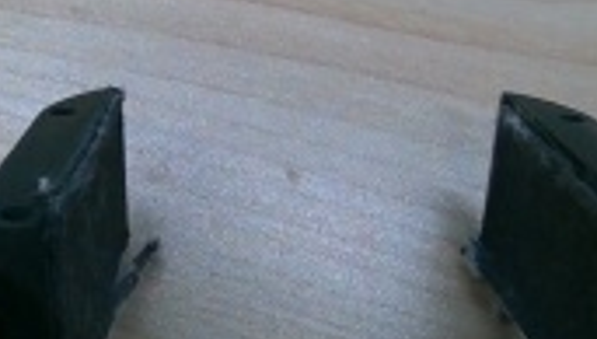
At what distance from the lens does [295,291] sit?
0.105m

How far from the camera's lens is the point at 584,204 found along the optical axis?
7.3 centimetres

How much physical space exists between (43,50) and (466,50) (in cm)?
6.8

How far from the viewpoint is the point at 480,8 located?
0.129 meters

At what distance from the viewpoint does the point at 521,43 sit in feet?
0.413

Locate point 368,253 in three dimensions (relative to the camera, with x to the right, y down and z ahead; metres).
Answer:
(0.010, 0.012, 0.108)

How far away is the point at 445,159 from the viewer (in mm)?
115

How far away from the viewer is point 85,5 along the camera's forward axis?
12.4cm

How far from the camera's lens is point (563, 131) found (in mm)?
82

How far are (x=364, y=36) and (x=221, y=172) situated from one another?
0.034m

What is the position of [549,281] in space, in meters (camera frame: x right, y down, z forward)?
(0.026, 0.011, 0.080)

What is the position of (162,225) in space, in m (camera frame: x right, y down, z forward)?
(-0.019, 0.008, 0.108)

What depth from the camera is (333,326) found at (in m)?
0.103

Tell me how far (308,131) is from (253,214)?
16mm

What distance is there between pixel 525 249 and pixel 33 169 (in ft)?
0.173

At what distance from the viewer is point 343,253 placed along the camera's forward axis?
0.107 m
